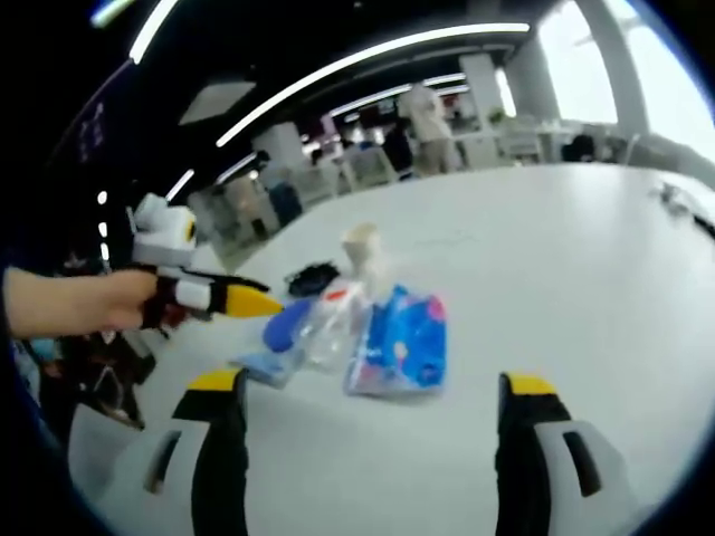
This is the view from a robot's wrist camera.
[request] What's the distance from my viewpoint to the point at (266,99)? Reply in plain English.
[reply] From where the picture was taken, the point at (266,99) is about 10.7 ft away.
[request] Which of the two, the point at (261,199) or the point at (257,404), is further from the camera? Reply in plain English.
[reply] Comparing how far the point at (261,199) and the point at (257,404) are from the camera, the farther is the point at (261,199).
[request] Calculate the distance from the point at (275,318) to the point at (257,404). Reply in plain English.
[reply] The direct distance between the point at (275,318) and the point at (257,404) works out to 0.5 ft.
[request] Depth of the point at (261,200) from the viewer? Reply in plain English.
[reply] The depth of the point at (261,200) is 14.8 ft.
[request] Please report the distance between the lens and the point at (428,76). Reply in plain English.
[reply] The point at (428,76) is at a depth of 12.5 ft.
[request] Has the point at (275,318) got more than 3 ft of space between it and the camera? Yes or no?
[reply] No.
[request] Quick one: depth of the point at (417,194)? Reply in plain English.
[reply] The distance between the camera and the point at (417,194) comes out to 2.5 ft.
